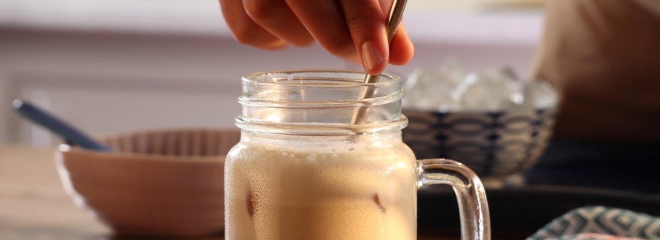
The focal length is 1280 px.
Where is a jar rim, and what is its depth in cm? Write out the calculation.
Pixel: (319, 72)
Endpoints: (243, 77), (400, 80)
Apparent size = sqrt((400 - 243)^2 + (80 - 77)^2) = 157 px
Real size: about 7.4 cm
Depth = focal length * real size / apparent size = 1280 * 7.4 / 157 = 60.3 cm
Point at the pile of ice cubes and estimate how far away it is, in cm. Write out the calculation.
Pixel: (474, 90)
Endpoints: (404, 87), (556, 94)
Apparent size = sqrt((556 - 404)^2 + (94 - 87)^2) = 152 px
Real size: about 11.2 cm
Depth = focal length * real size / apparent size = 1280 * 11.2 / 152 = 94.3 cm
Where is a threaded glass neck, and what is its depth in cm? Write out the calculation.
Pixel: (319, 102)
Endpoints: (239, 101), (400, 104)
Apparent size = sqrt((400 - 239)^2 + (104 - 101)^2) = 161 px
Real size: about 7.4 cm
Depth = focal length * real size / apparent size = 1280 * 7.4 / 161 = 58.8 cm
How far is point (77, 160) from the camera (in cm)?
78.6
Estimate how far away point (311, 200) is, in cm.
57.0
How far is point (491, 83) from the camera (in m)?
0.943
